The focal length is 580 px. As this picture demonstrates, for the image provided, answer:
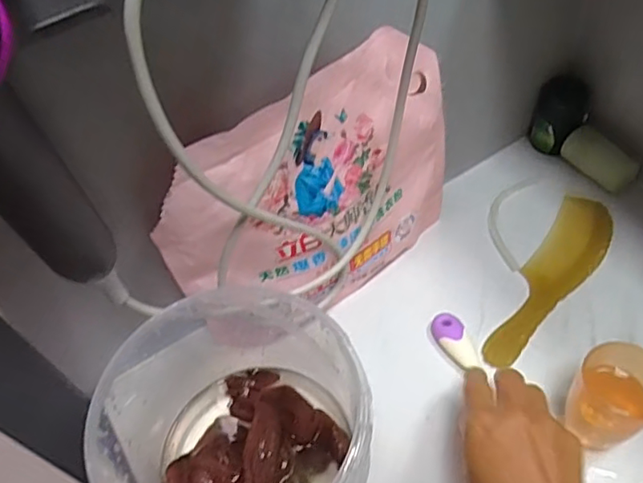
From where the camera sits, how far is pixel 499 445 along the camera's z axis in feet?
1.107

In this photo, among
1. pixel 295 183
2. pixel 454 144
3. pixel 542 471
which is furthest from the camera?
pixel 454 144

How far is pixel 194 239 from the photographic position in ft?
1.257

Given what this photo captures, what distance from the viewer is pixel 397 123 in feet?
1.322

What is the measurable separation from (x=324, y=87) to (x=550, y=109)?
31.6cm

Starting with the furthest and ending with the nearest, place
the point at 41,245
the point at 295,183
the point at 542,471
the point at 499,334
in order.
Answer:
1. the point at 499,334
2. the point at 295,183
3. the point at 542,471
4. the point at 41,245

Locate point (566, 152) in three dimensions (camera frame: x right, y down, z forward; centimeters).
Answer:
(25.0, -9.1, 59.3)

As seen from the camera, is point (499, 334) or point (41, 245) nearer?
point (41, 245)

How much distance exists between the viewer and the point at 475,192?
0.588m

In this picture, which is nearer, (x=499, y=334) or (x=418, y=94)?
(x=418, y=94)

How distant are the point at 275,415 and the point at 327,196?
0.164 m

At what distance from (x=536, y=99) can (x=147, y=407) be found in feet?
1.574

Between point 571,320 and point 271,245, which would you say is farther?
point 571,320

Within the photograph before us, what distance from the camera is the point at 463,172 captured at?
600 millimetres

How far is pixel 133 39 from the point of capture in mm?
225

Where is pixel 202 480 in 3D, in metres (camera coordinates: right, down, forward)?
(-0.083, 0.166, 0.404)

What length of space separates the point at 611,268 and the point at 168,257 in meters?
0.388

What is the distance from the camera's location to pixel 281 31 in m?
0.362

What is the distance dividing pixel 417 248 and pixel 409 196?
0.073m

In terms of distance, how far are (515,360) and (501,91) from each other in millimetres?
261

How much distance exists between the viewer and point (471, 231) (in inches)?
22.11

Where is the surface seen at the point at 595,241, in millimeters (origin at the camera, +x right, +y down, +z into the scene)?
(255, 0, 541)

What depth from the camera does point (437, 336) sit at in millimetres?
488
